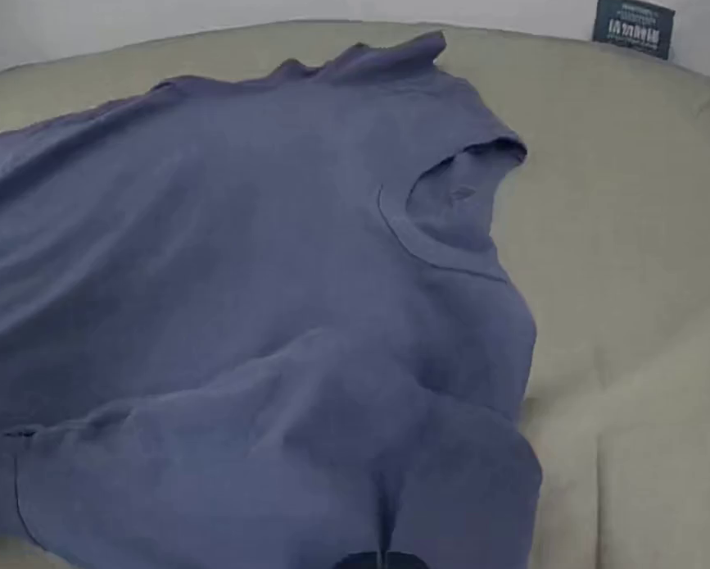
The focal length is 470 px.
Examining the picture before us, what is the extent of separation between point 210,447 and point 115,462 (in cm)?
4.3

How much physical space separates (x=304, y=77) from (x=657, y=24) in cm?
83.5

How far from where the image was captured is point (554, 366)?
198 mm

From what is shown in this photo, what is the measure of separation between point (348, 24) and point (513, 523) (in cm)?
97.5

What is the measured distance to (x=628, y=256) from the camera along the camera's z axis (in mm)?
254

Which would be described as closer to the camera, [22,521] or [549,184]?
[22,521]

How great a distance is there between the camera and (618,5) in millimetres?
786

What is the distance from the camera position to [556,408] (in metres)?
0.18

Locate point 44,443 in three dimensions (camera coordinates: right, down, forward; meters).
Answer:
(-0.138, 0.064, 0.168)

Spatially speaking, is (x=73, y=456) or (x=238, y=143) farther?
(x=238, y=143)

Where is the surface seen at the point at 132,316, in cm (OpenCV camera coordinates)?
(-12.2, 1.4, 23.7)

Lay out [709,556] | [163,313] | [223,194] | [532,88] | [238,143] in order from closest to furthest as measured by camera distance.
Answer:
[709,556], [163,313], [223,194], [238,143], [532,88]

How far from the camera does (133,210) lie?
29.4 centimetres

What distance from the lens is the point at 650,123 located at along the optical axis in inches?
16.64

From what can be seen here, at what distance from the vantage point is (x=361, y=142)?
351mm

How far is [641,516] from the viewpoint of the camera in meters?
0.14

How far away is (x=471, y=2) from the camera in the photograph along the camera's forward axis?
874 mm

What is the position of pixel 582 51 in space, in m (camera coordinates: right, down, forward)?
(0.397, -0.437, 0.719)

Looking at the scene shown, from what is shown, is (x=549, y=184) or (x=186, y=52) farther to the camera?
(x=186, y=52)

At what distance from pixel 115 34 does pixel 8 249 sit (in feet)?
3.54

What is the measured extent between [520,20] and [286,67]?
25.59 inches

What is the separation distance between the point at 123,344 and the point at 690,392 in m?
0.29

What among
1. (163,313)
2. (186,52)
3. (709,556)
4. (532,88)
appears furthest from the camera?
(186,52)
